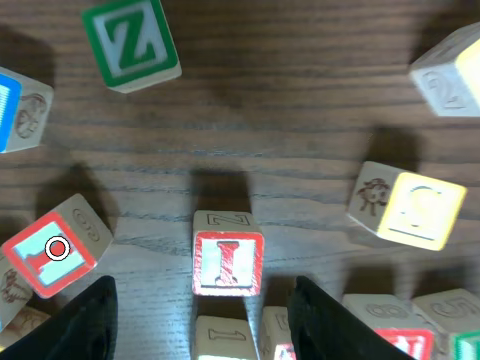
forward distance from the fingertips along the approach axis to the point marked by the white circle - 3.9 cm
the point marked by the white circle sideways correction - 5.9 cm left
